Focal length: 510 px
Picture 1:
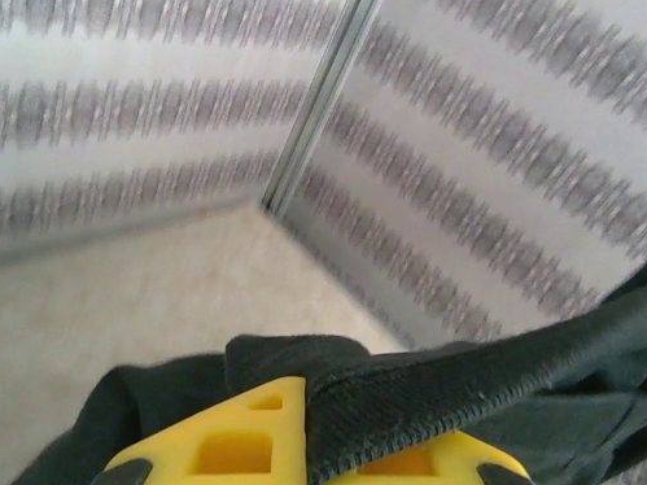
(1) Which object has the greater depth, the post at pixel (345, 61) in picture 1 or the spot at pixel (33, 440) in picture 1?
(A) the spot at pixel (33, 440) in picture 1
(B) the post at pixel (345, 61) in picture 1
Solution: B
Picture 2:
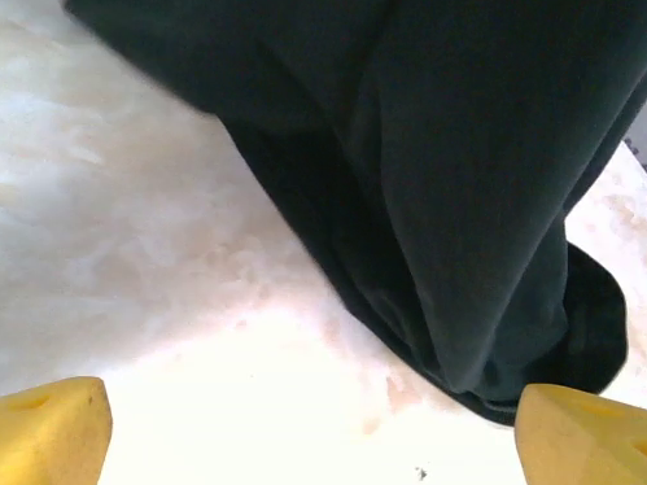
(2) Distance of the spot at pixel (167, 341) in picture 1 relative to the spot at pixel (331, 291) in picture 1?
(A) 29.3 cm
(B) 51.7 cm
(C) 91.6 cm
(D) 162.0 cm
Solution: A
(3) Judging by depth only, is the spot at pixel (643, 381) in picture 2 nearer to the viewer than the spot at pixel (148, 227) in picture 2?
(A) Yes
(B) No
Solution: B
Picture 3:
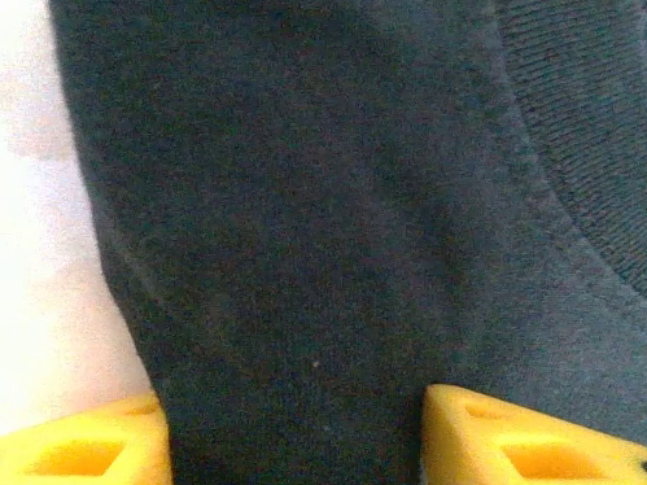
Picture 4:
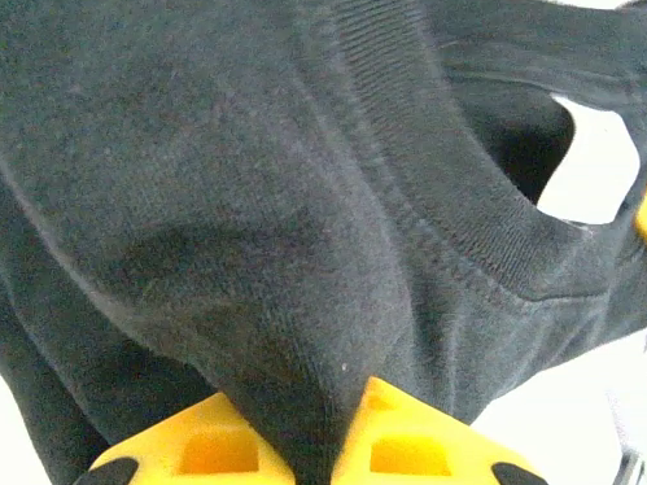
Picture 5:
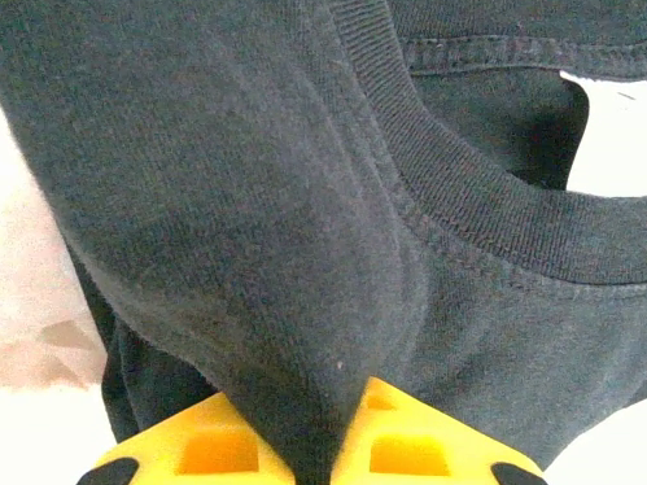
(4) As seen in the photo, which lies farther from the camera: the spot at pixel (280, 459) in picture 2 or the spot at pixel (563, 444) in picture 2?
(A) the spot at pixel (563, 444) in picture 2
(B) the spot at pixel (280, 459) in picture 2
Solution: B
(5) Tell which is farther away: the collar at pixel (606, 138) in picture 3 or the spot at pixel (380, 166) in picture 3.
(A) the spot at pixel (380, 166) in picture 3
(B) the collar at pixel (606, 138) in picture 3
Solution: B
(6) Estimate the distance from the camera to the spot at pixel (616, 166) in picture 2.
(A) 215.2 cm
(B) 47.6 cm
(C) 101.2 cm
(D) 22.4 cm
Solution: B
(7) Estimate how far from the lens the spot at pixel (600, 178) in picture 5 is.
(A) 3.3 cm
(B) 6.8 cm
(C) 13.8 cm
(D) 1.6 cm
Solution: C
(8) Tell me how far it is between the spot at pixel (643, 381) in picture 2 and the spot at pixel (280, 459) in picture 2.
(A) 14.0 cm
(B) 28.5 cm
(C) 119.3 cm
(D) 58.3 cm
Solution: B
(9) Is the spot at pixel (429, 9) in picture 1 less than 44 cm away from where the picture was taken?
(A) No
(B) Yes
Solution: A
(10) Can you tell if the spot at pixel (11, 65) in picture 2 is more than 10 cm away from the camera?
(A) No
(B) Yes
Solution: B
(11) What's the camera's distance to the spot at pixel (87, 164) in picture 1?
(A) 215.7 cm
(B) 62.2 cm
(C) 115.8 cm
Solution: B
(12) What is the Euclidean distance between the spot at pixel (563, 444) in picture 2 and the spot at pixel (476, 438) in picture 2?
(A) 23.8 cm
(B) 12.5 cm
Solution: A
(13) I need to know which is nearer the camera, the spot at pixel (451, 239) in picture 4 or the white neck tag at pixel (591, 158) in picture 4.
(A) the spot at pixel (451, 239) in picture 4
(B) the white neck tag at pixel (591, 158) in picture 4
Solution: A
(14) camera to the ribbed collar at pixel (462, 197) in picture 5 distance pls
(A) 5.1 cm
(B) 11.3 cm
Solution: B
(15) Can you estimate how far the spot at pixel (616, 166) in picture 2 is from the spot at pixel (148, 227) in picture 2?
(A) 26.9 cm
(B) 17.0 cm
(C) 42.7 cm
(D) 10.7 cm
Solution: C
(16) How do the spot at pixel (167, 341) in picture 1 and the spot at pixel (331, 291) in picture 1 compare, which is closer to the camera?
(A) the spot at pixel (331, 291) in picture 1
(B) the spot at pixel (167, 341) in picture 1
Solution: B
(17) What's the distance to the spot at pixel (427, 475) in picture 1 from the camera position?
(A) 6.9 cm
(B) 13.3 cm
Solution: A
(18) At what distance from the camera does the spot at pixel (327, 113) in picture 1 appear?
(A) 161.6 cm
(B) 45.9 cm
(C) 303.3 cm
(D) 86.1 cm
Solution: D
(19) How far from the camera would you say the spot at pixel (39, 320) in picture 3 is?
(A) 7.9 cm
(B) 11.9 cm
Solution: A
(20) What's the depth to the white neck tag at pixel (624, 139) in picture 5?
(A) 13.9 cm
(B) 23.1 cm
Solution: A
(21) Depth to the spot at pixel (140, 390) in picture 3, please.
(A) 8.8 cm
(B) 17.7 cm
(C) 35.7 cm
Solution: A
